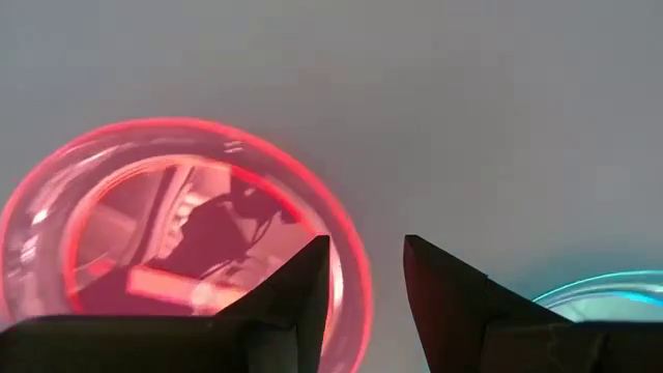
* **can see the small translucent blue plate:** yes
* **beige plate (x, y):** not found
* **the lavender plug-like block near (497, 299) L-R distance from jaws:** lavender plug-like block not found
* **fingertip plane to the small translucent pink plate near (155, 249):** 0.024 m
